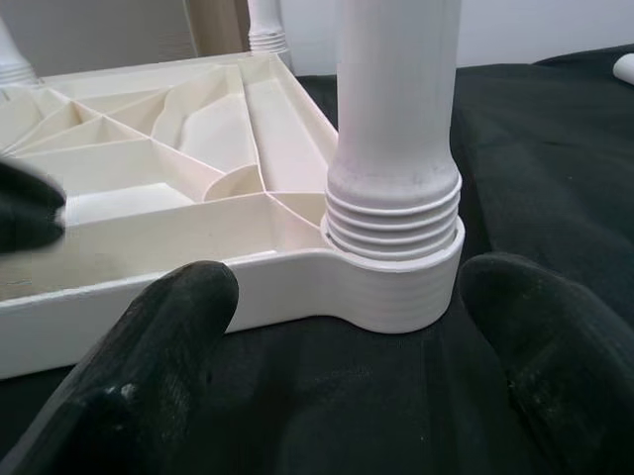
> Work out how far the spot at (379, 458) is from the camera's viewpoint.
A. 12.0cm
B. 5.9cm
A. 12.0cm
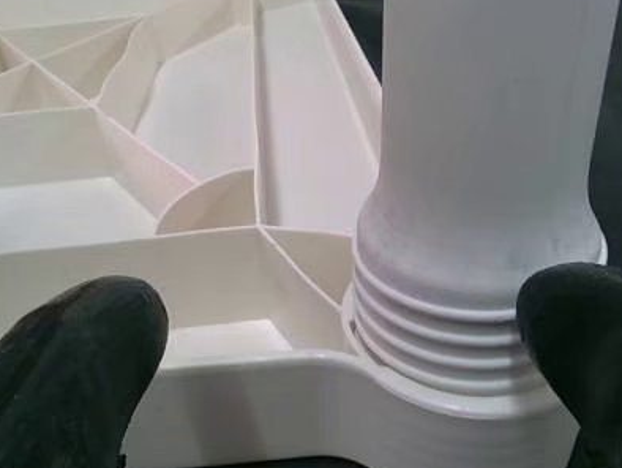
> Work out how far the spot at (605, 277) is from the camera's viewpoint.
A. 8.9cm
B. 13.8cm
A. 8.9cm
